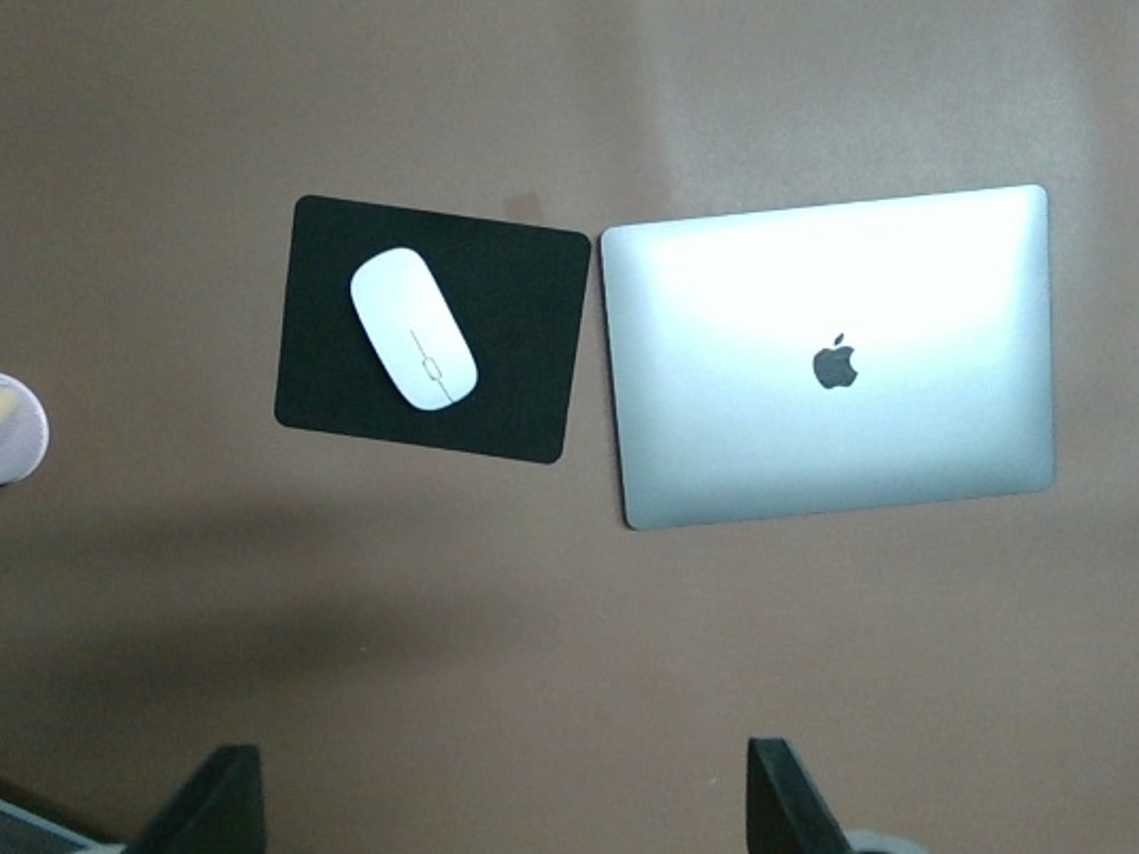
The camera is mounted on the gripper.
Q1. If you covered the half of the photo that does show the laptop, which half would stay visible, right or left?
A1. left

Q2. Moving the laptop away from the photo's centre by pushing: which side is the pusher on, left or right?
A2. left

